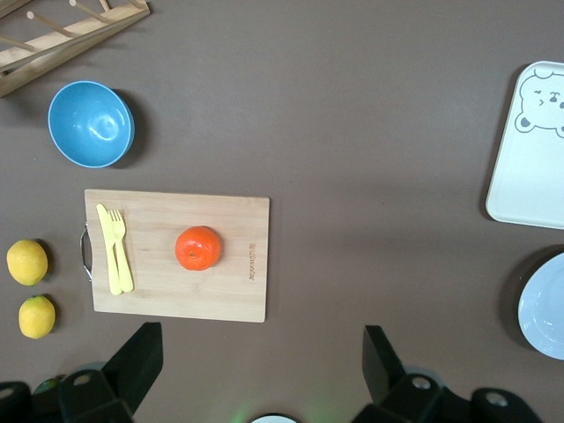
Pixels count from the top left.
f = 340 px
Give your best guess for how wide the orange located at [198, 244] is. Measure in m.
It's about 0.074 m across.

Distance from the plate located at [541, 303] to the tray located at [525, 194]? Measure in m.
Around 0.208 m.

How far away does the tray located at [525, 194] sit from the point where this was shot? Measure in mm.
The tray located at [525, 194] sits about 591 mm away.

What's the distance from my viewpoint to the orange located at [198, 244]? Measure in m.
Roughly 0.556 m.

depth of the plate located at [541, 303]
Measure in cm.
Roughly 62.3 cm from the viewpoint.

